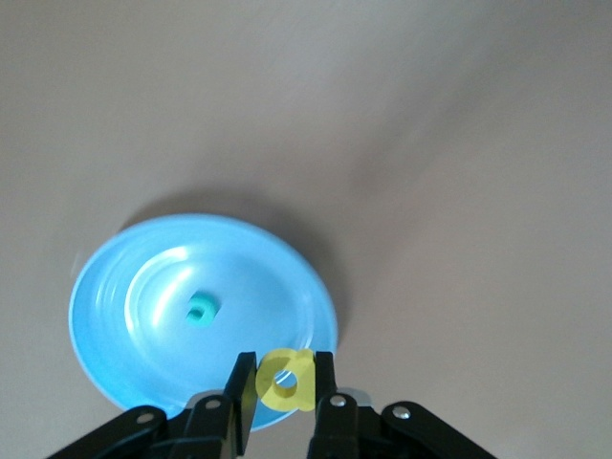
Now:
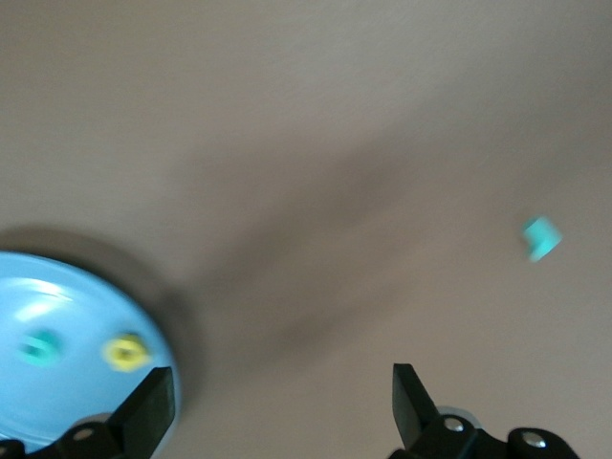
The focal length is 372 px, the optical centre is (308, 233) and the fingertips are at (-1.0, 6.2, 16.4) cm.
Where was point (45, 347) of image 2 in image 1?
[203, 306]
